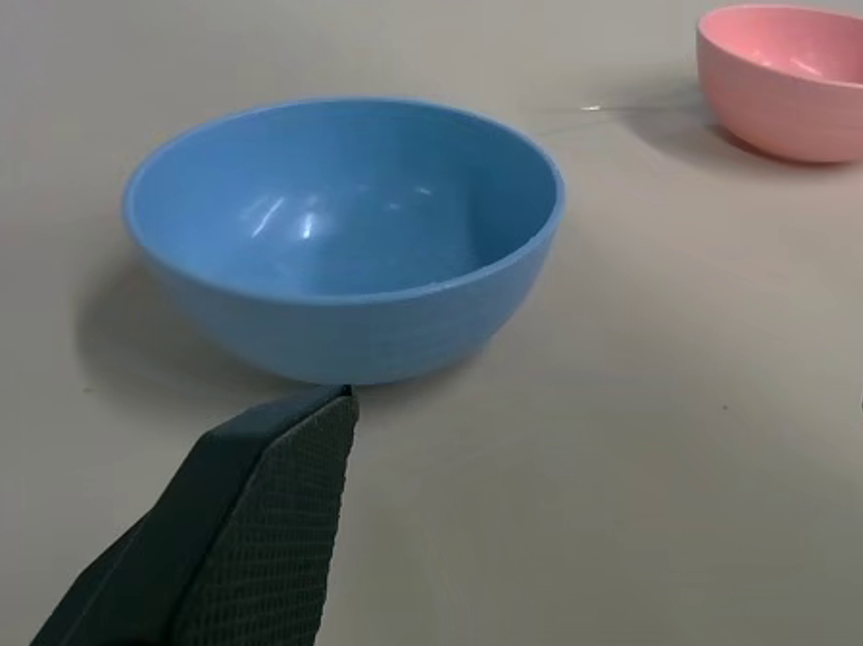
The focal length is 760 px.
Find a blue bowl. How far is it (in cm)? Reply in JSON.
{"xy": [345, 235], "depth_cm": 28.5}
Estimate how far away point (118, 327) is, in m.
0.25
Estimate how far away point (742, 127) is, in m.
0.39
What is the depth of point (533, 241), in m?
0.22
